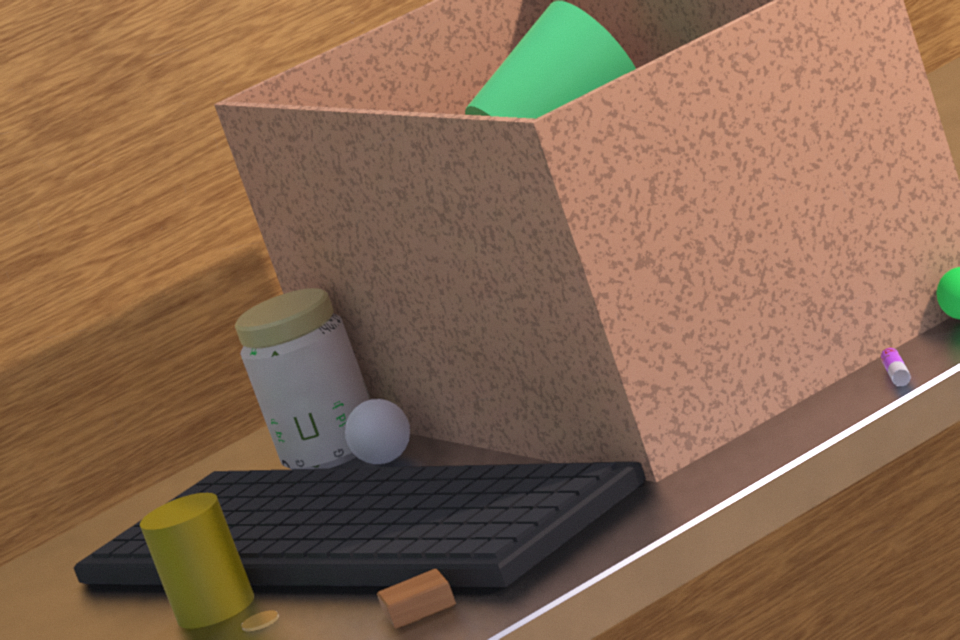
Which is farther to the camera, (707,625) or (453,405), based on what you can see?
(707,625)

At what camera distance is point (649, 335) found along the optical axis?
2.14m

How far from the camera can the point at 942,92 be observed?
272.6 centimetres

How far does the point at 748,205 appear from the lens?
85.56 inches

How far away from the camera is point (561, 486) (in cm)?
215.0

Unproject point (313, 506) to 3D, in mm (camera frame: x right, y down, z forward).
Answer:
(-99, 110, 2260)

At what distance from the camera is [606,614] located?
80.68 inches

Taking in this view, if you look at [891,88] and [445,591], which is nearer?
[445,591]

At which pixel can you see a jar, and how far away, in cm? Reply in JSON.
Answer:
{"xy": [302, 376], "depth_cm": 235.3}

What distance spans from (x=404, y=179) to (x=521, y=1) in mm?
313

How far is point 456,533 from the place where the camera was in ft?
7.00

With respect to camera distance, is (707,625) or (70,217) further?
(707,625)

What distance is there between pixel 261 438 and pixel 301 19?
0.40 metres

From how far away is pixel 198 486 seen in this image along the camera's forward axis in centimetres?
237.2

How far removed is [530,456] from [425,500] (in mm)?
90

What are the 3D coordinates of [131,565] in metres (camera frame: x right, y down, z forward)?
(-0.208, 0.147, 2.282)

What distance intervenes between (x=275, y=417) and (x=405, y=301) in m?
0.12

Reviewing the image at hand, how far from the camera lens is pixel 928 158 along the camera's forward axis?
7.342 feet

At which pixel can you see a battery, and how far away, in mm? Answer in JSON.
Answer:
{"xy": [895, 367], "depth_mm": 2171}
